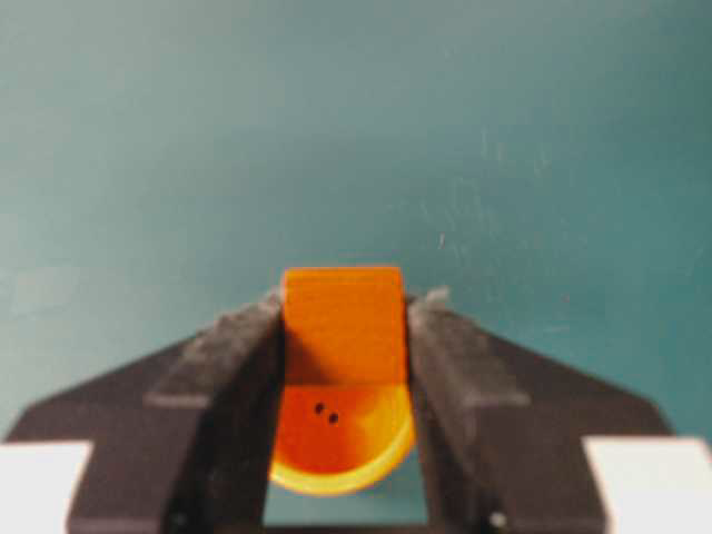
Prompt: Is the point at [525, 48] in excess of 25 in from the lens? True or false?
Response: false

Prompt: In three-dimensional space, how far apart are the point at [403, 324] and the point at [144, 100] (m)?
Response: 0.191 m

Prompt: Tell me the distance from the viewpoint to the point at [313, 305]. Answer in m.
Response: 0.141 m

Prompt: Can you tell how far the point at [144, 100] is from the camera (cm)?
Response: 28.8 cm

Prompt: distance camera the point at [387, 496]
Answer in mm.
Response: 249 mm

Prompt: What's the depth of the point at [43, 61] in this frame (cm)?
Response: 29.3 cm

